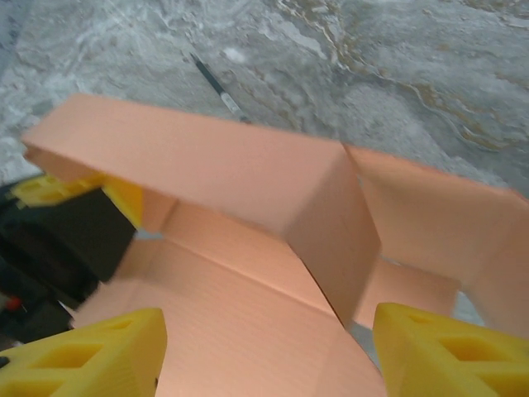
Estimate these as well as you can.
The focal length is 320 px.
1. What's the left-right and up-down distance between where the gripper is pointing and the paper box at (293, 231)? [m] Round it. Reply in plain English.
Needs 0.01 metres right and 0.03 metres up to point at the paper box.
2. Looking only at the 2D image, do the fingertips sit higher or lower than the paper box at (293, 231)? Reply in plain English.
In the 2D image, the fingertips appear lower than the paper box at (293, 231).
